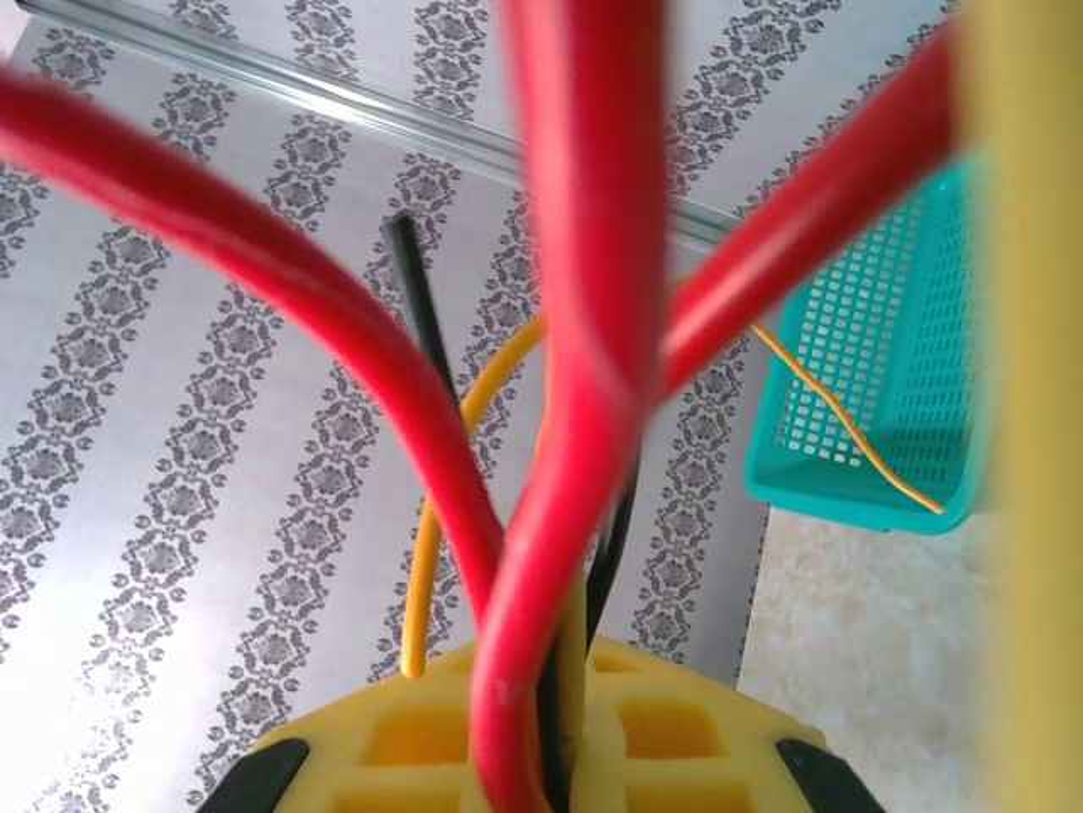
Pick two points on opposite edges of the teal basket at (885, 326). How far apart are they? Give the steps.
True size ≈ 15.6 cm
Opposite edges: (784, 316), (981, 360)
Size in pixels = √((981 - 784)² + (360 - 316)²) = 202 px
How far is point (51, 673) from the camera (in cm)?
63.4
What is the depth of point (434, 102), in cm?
75.6
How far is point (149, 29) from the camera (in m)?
0.725
